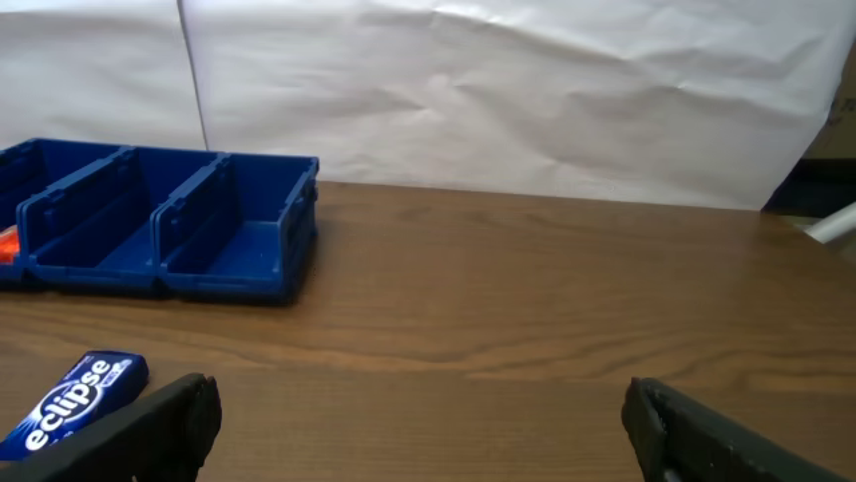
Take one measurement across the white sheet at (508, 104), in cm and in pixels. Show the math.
True span ≈ 80.8 cm
Opposite edges: (201, 104), (828, 104)
Span in the image = 828 - 201 = 627 px
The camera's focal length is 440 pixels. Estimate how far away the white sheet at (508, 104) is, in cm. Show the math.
Distance = focal length · true span / span in the image = 440 · 80.8 / 627 = 56.7 cm
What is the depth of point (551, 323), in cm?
38.9
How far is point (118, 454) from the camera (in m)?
0.07
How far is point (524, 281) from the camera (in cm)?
44.3
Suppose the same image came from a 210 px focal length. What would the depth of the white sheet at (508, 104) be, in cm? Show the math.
Distance = focal length · true span / span in the image = 210 · 80.8 / 627 = 27.1 cm
